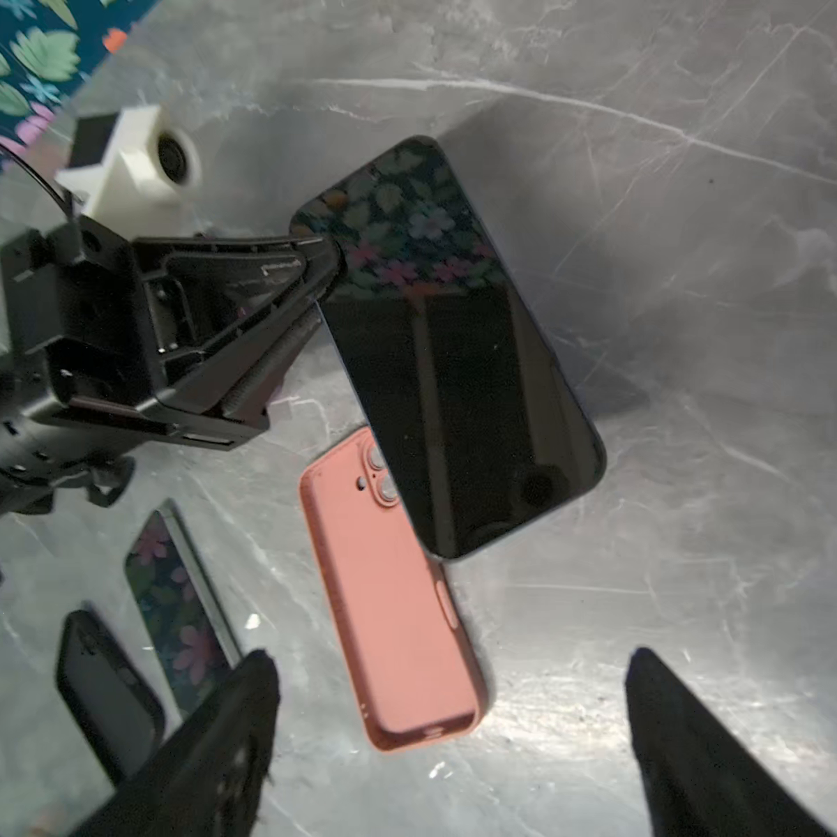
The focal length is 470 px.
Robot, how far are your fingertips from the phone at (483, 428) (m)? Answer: About 0.079 m.
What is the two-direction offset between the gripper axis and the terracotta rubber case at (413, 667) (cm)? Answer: 1.4 cm to the left / 14.0 cm down.
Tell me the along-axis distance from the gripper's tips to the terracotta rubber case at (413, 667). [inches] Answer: About 4.0 in.
